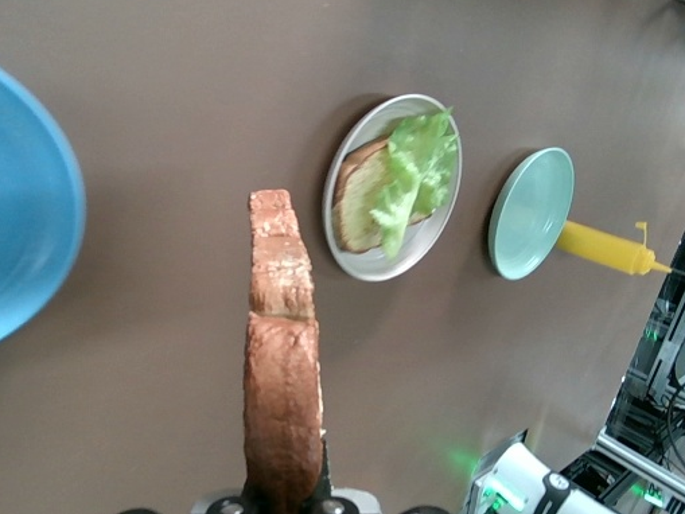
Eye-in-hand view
The spot at <509, 427> and the spot at <168, 350>: which of them is farther from the lens?
spot at <509, 427>

I want to know how far the spot at <20, 501> is from the camera. [cm] Leave out the unit.
40.6

What's the difference between how far the spot at <446, 125> is and how far the spot at <181, 84> is from the camera (cm)? Leave out the unit.
14.7

What's the distance to the spot at <168, 384> from the camera position (cm)? Leave out the unit.
46.5

What's the distance between the spot at <446, 125> and the spot at <168, 350> (cm)? Leave out the unit.
34.2

need distance the spot at <20, 501> to the spot at <181, 84>
[cm] Leave out the unit.
35.6

Find the depth of the spot at <273, 59>. [cm] Leave out the unit.
42.5

